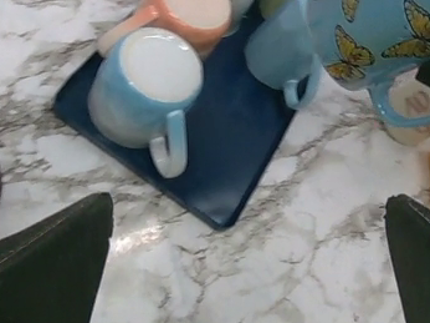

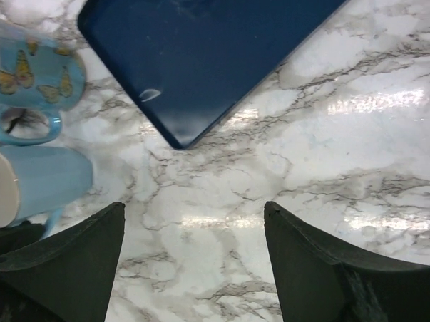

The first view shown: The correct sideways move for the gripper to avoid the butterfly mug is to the left.
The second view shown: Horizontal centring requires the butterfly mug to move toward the right.
